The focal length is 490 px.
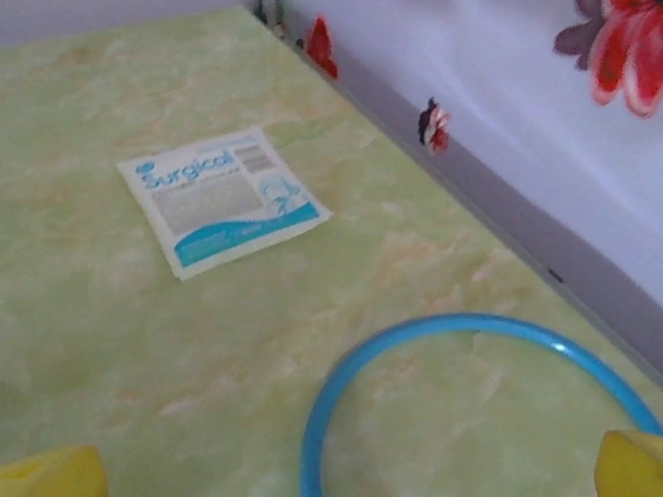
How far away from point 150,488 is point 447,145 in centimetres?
32.3

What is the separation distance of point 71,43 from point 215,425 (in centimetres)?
36.5

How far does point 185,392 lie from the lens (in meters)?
0.22

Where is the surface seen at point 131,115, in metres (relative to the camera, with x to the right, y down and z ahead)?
(-0.143, -0.096, 0.359)

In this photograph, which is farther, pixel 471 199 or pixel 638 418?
pixel 471 199

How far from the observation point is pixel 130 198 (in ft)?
0.99

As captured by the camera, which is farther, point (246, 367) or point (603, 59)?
point (603, 59)

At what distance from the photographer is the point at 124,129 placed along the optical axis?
1.137 ft

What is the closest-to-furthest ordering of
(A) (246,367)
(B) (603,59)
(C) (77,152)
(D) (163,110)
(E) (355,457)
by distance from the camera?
(E) (355,457), (A) (246,367), (B) (603,59), (C) (77,152), (D) (163,110)

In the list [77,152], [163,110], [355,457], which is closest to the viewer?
[355,457]

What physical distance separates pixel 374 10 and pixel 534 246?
0.24 metres

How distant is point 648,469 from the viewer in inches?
2.98

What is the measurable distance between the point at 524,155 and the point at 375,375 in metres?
0.20

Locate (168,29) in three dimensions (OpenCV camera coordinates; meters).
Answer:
(-0.146, -0.197, 0.451)

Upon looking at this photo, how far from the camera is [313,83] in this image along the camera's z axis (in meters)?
0.41

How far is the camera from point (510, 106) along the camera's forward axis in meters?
0.34

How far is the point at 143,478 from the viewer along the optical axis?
0.20 meters

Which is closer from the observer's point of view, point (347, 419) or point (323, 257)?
point (347, 419)

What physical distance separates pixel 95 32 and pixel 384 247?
336mm

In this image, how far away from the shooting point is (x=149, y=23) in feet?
1.49

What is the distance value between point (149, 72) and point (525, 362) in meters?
0.35

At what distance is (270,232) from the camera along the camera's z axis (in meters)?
0.28

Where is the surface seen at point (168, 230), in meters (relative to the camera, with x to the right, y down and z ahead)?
(-0.091, -0.010, 0.276)
